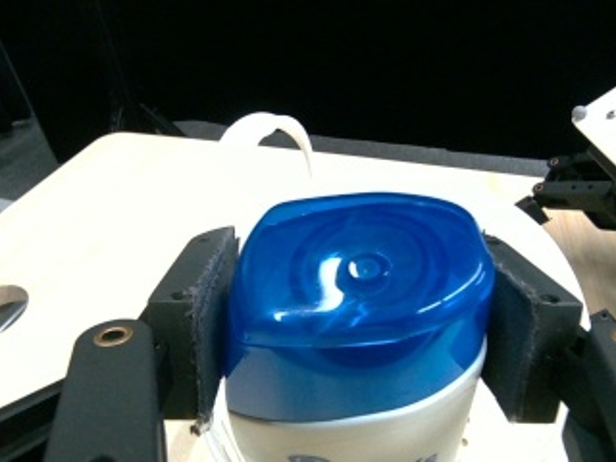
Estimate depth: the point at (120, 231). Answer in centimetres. Roughly 34.8 cm.
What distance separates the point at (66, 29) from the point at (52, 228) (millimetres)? Roughly 1230 mm.
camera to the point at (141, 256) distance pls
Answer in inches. Roughly 12.7 in.
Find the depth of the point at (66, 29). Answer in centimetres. Roughly 127.8 cm.
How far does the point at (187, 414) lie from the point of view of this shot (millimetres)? Roughly 76 mm.
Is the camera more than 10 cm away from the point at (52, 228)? Yes.
